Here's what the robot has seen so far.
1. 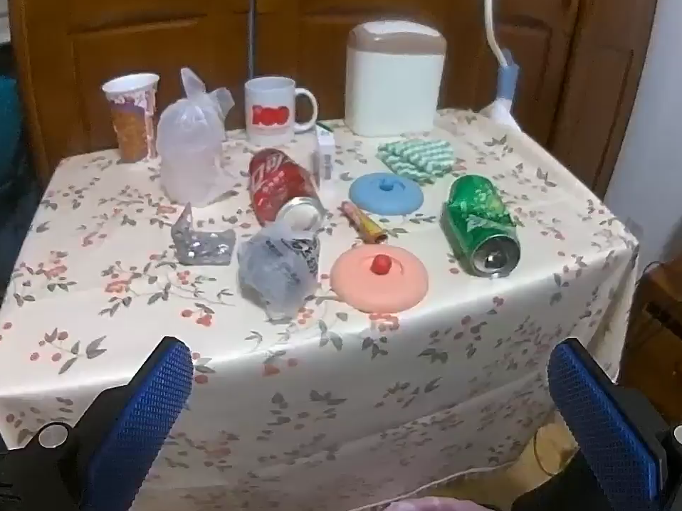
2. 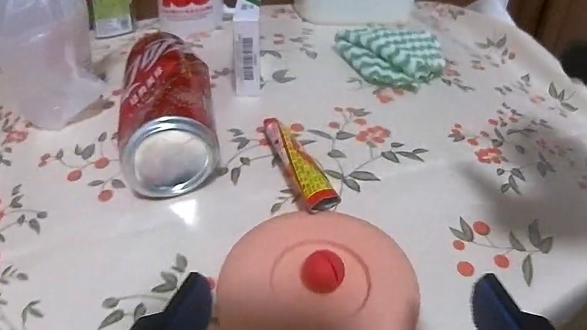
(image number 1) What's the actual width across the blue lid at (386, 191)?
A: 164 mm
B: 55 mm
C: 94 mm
C
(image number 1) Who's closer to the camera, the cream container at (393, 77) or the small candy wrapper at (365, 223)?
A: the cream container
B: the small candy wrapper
B
